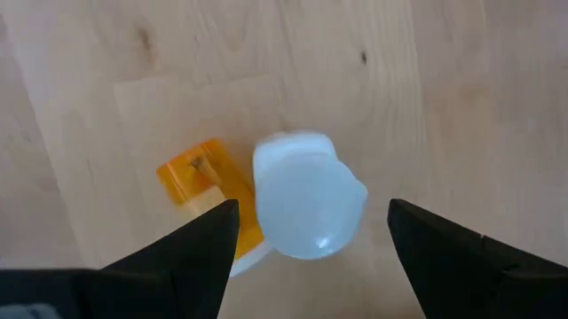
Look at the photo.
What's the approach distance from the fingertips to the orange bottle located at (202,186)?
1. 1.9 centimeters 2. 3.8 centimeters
2
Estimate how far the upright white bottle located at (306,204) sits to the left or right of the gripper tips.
0.3 centimeters to the left
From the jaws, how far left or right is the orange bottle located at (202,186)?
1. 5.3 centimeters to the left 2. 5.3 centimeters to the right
1
